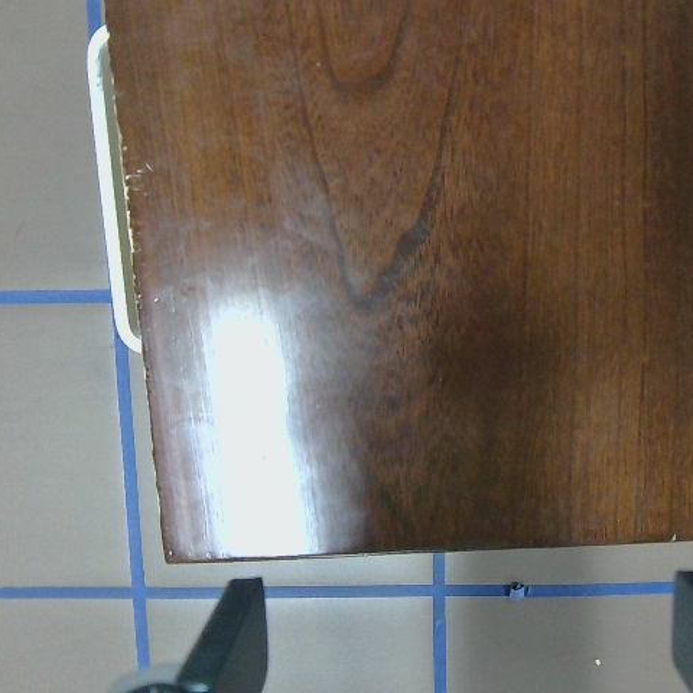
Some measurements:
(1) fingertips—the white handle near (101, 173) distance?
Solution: about 43.6 centimeters
